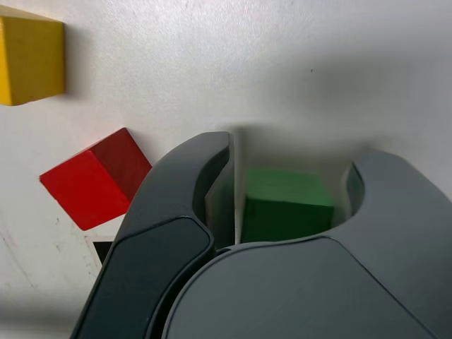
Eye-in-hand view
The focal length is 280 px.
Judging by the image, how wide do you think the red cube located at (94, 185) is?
2.2 inches.

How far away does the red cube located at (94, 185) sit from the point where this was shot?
6.0 inches.

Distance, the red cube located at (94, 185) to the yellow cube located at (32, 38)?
3.2 inches.

